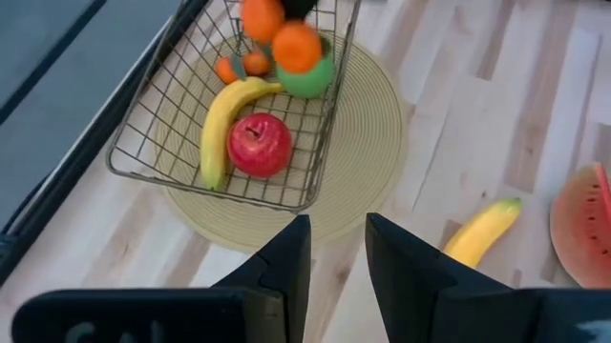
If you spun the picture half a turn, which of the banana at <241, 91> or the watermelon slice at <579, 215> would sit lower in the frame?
the banana
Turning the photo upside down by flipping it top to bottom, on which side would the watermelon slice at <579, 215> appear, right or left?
right
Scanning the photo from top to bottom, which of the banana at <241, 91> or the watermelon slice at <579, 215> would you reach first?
the banana
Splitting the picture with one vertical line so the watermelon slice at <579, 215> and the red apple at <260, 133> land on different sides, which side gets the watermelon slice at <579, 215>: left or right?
right
